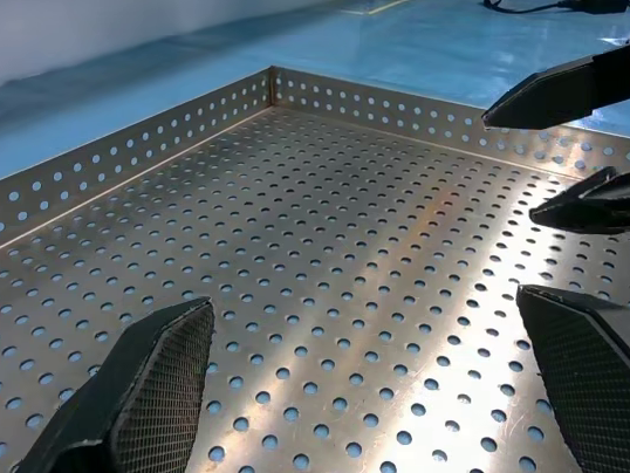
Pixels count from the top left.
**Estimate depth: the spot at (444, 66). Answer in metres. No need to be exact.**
0.59 metres or so.

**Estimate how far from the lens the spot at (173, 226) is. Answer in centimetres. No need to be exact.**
The camera is 32 centimetres from the spot at (173, 226).

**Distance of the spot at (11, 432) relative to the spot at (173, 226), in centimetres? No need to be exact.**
Straight line: 16 centimetres.

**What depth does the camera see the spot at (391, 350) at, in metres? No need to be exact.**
The depth is 0.23 metres.

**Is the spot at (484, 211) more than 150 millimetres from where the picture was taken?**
yes

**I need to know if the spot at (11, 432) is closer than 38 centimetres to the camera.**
yes

